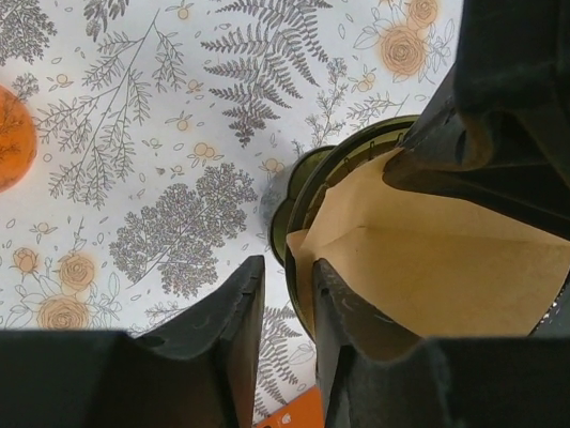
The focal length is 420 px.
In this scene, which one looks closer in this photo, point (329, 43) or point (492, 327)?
point (492, 327)

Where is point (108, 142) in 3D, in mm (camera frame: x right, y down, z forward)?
(-141, -57, 335)

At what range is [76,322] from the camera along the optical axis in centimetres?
34.5

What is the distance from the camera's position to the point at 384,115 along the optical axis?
0.37 metres

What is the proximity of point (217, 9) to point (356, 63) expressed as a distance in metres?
0.12

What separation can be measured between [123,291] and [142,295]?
16mm

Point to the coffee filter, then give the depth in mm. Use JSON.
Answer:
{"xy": [451, 261], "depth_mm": 171}

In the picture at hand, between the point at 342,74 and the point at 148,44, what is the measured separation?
0.16 metres

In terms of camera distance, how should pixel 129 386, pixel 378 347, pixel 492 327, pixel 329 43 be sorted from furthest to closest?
pixel 329 43, pixel 492 327, pixel 378 347, pixel 129 386

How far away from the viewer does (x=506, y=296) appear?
0.539ft

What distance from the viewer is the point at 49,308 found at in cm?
34.1

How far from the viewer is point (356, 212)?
0.556 feet

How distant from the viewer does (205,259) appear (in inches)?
14.03

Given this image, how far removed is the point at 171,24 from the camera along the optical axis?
33.3cm

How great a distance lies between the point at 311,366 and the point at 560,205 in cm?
30.7

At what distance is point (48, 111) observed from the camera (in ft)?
1.07

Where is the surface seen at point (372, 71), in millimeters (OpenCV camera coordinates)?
(77, -125, 362)

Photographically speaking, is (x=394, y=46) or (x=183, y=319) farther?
(x=394, y=46)
